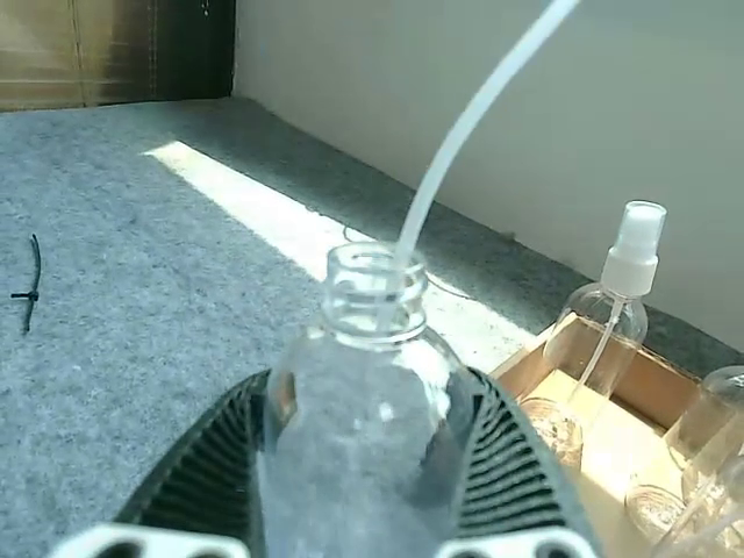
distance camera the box 32.7cm
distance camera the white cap 24.2cm
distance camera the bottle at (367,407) 10.4cm
